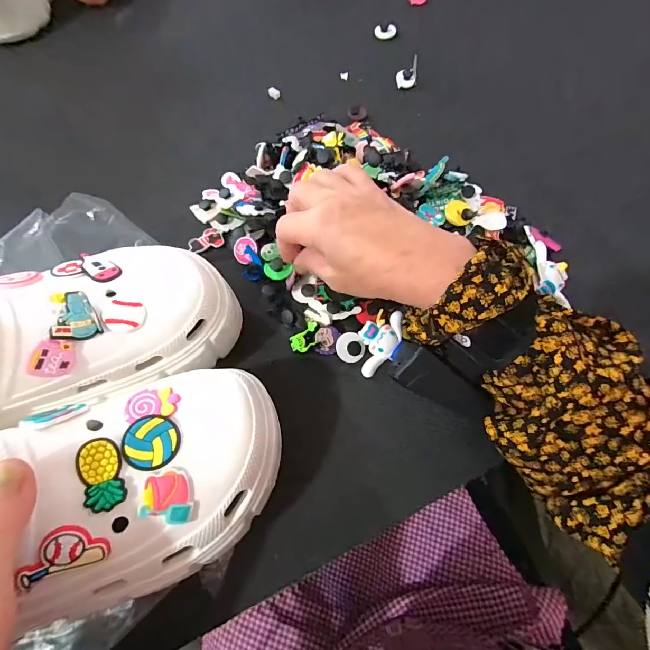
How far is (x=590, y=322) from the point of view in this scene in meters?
0.237

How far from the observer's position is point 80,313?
0.213 m

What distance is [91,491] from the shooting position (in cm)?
17.8

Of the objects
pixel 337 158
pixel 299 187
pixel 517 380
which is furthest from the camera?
pixel 337 158

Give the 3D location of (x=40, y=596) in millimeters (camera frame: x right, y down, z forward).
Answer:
(-134, 128, 174)

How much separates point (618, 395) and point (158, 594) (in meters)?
0.319

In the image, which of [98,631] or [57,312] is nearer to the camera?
[57,312]

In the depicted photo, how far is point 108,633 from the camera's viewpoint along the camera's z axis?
232 millimetres

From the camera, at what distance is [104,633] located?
0.233 metres

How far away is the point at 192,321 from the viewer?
0.791 ft

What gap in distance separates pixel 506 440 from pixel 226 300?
8.27 inches

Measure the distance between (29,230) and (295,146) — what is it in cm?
23.6

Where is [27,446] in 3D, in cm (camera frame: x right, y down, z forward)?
(-14.0, 5.7, 17.3)

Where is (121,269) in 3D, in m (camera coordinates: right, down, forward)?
(-0.136, -0.037, 0.246)

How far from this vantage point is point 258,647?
0.413 metres

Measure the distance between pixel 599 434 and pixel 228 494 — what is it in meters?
0.220

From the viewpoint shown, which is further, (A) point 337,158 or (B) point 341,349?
(A) point 337,158

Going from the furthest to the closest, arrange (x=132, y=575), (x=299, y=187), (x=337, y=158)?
1. (x=337, y=158)
2. (x=299, y=187)
3. (x=132, y=575)

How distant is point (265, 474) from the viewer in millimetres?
220

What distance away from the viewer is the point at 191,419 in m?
0.204

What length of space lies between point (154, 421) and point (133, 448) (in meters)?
0.016

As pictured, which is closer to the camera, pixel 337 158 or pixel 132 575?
pixel 132 575

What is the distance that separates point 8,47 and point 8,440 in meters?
0.566
